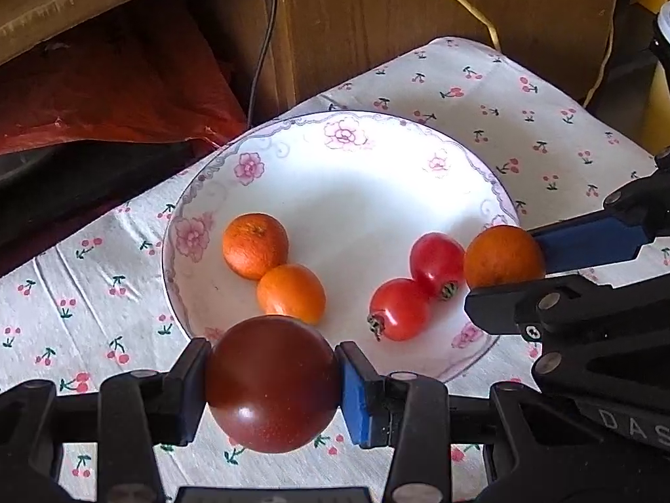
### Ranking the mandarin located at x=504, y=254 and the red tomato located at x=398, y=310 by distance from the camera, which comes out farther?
The red tomato.

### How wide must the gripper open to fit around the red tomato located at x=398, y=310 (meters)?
0.029 meters.

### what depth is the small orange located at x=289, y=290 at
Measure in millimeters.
223 millimeters.

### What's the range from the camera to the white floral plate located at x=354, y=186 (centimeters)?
28.9 centimeters.

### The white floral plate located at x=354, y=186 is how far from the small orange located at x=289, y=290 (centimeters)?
9.5 centimeters.

